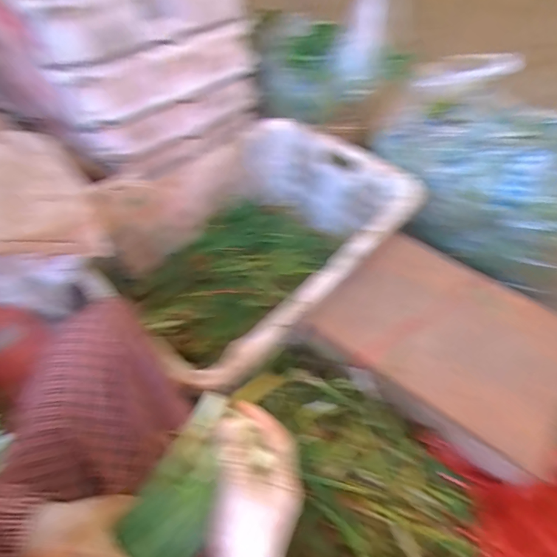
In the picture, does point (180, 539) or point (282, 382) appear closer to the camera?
point (180, 539)

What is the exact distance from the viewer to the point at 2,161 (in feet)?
1.847

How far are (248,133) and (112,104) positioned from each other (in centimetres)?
35.0

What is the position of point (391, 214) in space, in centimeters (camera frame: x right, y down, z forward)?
(25.6, -14.4, 84.2)

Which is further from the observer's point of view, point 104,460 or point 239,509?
point 104,460

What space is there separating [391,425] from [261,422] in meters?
0.400

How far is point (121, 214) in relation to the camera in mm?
718

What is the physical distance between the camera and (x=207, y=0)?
2.553ft

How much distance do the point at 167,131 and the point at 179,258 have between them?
0.995 ft

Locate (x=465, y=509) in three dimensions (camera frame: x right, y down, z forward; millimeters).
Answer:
(298, 369, 591)

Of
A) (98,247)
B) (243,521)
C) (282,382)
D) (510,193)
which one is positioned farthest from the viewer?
(510,193)

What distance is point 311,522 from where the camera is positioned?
52.9 centimetres

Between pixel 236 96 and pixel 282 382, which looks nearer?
pixel 282 382

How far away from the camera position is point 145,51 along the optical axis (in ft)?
2.296

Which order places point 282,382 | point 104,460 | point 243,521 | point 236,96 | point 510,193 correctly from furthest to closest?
point 236,96 → point 510,193 → point 282,382 → point 104,460 → point 243,521

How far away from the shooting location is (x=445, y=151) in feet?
3.002

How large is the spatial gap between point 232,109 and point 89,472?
0.826 m

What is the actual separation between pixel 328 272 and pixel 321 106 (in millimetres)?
537

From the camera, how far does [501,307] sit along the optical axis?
2.431 feet

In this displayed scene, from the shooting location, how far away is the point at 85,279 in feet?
2.278

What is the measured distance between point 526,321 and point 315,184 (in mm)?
623

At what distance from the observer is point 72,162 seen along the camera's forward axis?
75.5cm

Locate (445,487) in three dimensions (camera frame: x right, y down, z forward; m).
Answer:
(0.276, 0.347, 0.614)
